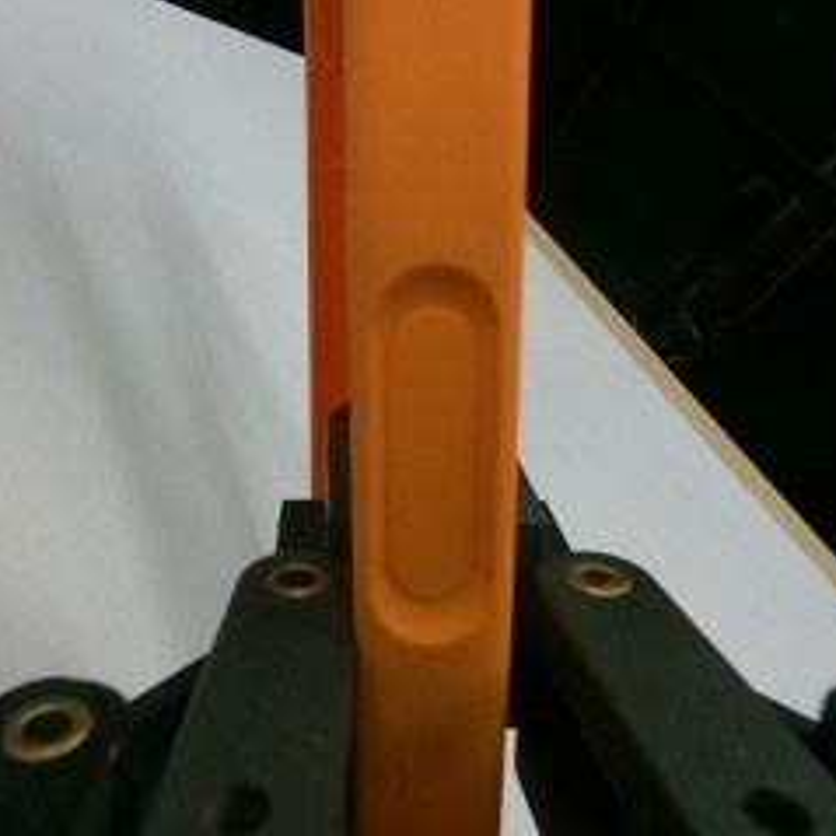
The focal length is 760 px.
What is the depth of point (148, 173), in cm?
32.6
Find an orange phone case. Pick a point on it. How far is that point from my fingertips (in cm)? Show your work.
Where the fingertips would meet: pixel (401, 459), depth ≈ 11.2 cm
Orange phone case: pixel (438, 50), depth ≈ 5.2 cm
Ahead = object depth - fingertip depth = 5.2 - 11.2 = -6.0 cm
Right of the fingertips ≈ -0.2 cm
Down from the fingertips ≈ -3.1 cm
Straight-line distance = √(ahead² + right² + down²) = √((-6.0)² + (-0.2)² + (-3.1)²) = 6.8 cm
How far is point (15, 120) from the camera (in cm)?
30.2
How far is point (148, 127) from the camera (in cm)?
35.5
